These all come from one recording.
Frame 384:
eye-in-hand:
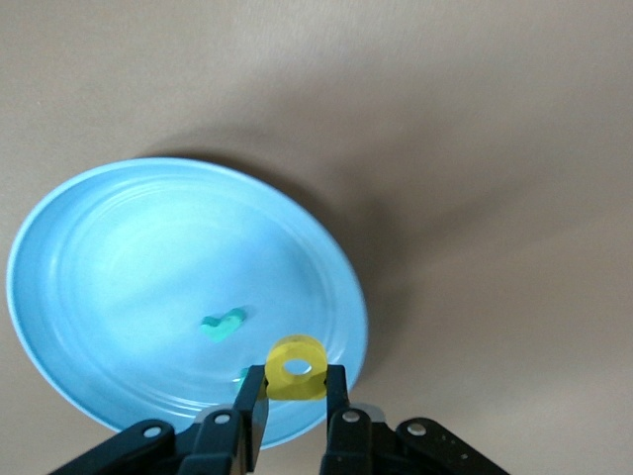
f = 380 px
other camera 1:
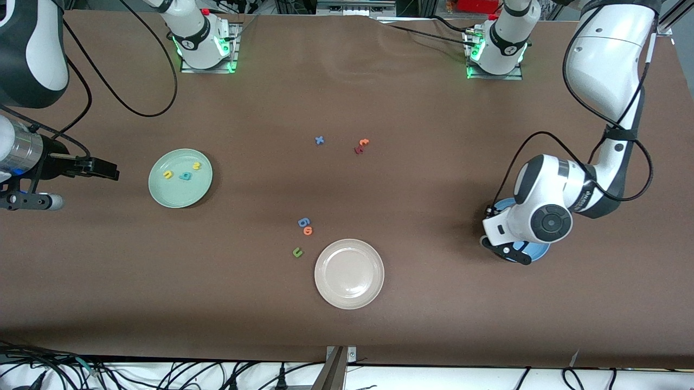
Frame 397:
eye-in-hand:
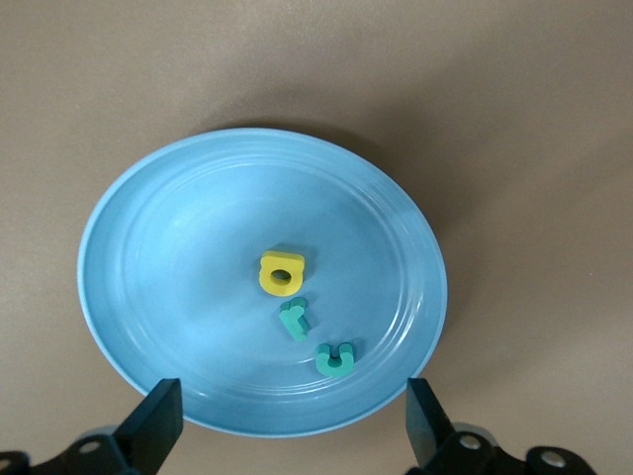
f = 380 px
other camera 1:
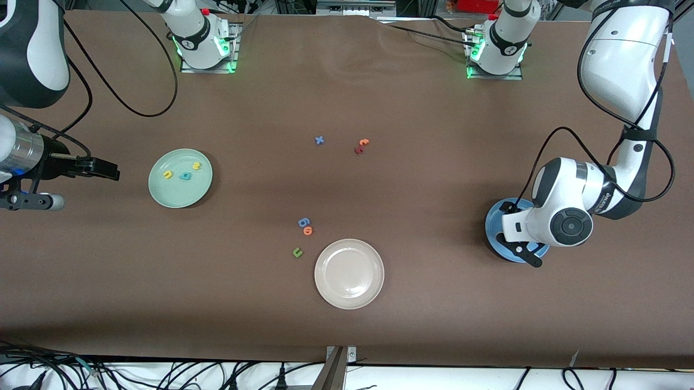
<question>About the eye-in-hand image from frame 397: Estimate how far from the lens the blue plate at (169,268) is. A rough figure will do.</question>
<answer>22 cm</answer>
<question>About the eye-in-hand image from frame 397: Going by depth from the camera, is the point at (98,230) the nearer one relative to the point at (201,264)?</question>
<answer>yes</answer>
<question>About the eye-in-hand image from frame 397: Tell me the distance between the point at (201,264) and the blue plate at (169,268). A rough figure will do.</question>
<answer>2 cm</answer>
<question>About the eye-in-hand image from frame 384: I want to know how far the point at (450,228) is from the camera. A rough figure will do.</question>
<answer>21 cm</answer>
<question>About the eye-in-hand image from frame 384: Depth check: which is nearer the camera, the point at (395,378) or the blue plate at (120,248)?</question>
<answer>the blue plate at (120,248)</answer>
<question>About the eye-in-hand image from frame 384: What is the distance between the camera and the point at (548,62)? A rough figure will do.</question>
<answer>18 cm</answer>
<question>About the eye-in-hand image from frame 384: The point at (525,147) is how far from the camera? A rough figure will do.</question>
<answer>19 cm</answer>
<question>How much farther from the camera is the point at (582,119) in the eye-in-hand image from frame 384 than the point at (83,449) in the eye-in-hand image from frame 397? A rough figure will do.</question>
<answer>9 cm</answer>
